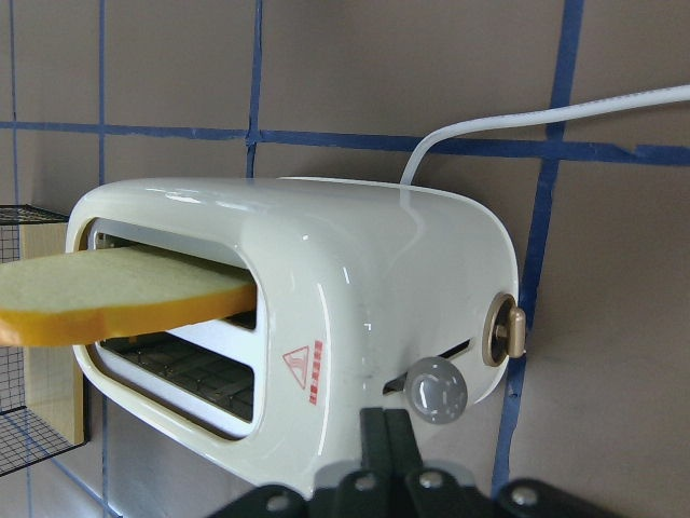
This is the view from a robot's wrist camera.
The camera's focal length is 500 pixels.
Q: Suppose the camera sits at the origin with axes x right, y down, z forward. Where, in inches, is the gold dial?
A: [3.3, 1.4, 10.2]
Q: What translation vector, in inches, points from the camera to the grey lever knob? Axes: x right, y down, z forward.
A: [1.2, 1.8, 6.9]
